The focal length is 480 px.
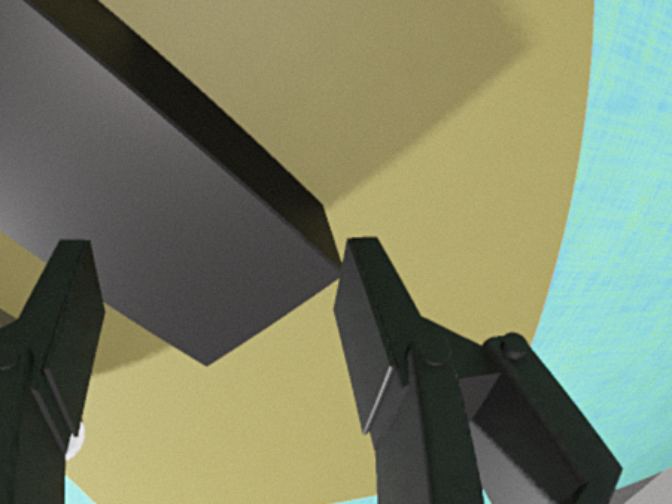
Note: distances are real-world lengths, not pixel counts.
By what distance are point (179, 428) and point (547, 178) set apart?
236 millimetres

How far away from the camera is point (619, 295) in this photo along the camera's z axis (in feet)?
0.887

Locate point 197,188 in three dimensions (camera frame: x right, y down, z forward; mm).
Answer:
(-36, -17, 122)

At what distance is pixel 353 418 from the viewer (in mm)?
284

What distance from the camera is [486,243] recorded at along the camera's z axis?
0.708ft

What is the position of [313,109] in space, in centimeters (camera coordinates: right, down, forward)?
(-0.7, -4.8, 16.0)

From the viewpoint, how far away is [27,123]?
100 mm

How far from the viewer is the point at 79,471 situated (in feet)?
0.938

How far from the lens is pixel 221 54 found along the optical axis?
0.141 meters

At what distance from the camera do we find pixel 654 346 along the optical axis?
32.9cm

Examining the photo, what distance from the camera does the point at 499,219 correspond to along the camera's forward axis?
0.685 ft

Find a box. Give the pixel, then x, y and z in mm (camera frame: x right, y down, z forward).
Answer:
(111, 160), at (-57, -23, 112)
